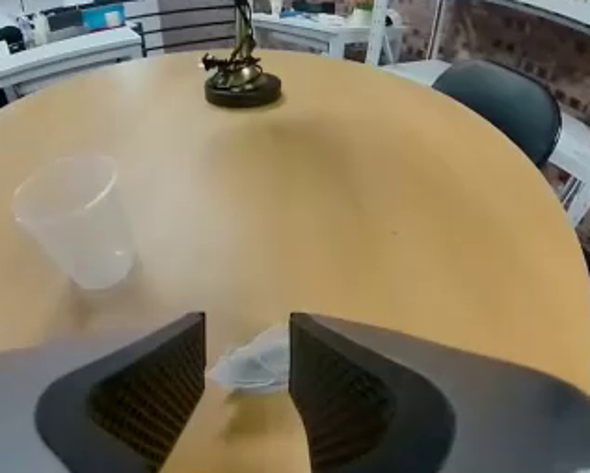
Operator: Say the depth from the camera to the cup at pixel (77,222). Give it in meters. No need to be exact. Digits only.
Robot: 0.12
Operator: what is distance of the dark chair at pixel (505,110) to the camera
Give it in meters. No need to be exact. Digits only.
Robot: 0.66
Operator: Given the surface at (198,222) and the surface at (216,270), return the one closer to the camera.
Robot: surface at (216,270)
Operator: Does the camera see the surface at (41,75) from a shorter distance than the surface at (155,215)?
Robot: no
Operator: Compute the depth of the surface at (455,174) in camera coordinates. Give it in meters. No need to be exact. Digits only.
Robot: 0.30
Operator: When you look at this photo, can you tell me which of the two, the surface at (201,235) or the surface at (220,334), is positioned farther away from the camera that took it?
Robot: surface at (201,235)
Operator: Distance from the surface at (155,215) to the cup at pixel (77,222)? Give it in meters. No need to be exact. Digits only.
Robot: 0.10
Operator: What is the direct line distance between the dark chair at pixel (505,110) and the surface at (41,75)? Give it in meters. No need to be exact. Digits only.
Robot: 1.63
